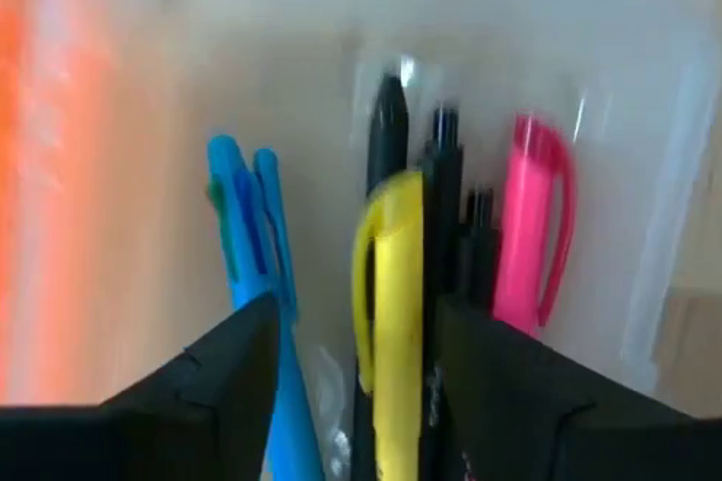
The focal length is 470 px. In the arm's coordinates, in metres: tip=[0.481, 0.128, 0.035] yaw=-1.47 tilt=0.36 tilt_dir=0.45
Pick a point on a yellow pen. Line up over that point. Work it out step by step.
Yellow pen: at (393, 220)
Where the gripper would land: (366, 319)
Gap right in the image ≈ 0.005 m
Gap up in the image ≈ 0.023 m
Image right, in the arm's axes = (cos(yaw), sin(yaw)) = (cos(-1.47), sin(-1.47)) = (0.101, -0.995)
Image up, in the arm's axes = (-sin(yaw), cos(yaw)) = (0.995, 0.101)
Move = gap right * image right + gap up * image up = 0.005 * (0.101, -0.995) + 0.023 * (0.995, 0.101) = (0.023, -0.003) m
Goal = tip + move = (0.481, 0.128) + (0.023, -0.003) = (0.504, 0.125) m
Length of the move = sqrt(0.023^2 + (-0.003)^2) = 0.023 m
Already lined up (within 0.02 m)? 0.023 >= 0.02, so no
